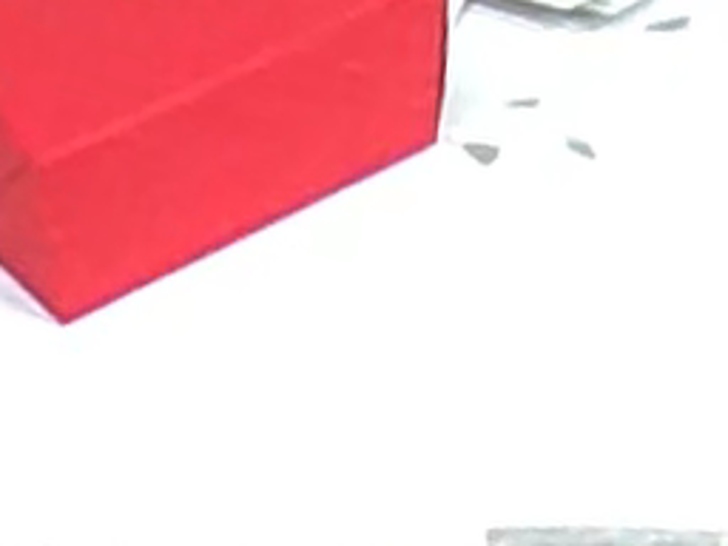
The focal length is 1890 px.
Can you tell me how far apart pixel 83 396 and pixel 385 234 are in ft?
0.266

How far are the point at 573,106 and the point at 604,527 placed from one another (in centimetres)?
13.3

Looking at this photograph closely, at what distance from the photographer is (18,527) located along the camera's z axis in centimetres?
35.6

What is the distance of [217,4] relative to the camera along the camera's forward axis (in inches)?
15.91

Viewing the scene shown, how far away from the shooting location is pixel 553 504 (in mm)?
364

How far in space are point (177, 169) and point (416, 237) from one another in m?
0.061

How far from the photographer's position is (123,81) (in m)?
0.388

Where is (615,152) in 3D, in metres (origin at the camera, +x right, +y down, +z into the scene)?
(0.059, -0.028, 0.449)

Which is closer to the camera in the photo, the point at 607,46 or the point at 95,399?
the point at 95,399

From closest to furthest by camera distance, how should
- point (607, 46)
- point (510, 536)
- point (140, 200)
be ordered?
point (510, 536)
point (140, 200)
point (607, 46)

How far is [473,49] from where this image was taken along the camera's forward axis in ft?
1.555

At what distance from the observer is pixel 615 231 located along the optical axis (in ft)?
1.419

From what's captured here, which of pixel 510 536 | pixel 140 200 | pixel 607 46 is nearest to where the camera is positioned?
pixel 510 536

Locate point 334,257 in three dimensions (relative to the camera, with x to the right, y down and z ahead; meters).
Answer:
(-0.007, -0.003, 0.418)

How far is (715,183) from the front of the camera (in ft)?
1.455

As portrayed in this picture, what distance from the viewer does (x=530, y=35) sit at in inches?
18.84

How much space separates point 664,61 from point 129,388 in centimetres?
16.9

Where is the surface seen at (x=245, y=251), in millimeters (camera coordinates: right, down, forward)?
(-26, -5, 417)

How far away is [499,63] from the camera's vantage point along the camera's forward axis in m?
0.469

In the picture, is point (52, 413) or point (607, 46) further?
point (607, 46)

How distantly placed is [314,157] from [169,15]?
0.046 meters

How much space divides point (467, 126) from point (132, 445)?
0.412 feet

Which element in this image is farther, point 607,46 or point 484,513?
point 607,46
